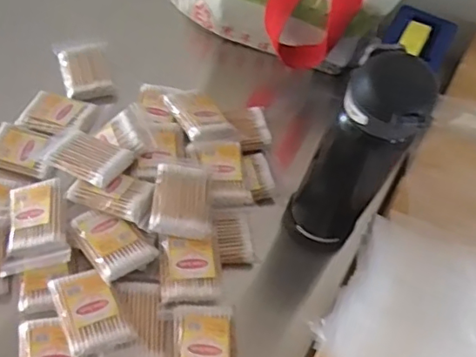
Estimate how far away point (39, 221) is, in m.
0.507
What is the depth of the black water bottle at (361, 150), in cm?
46.7
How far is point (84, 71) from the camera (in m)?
0.644
